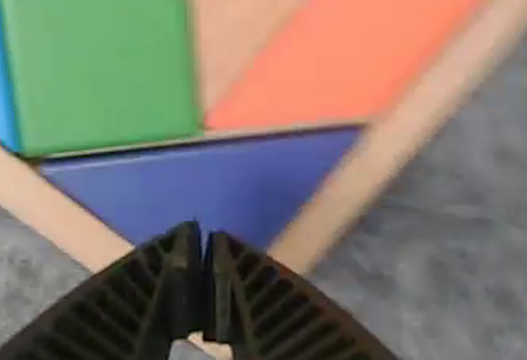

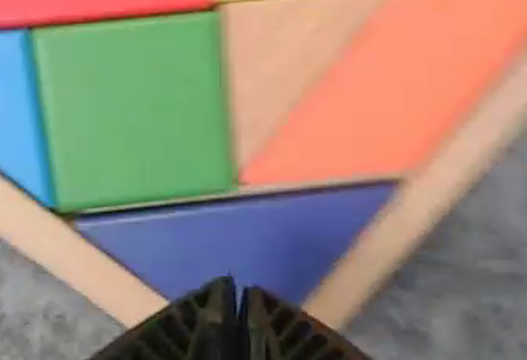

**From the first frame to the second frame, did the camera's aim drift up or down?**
up

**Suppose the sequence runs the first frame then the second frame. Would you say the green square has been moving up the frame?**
no

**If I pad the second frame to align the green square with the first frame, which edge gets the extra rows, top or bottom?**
bottom

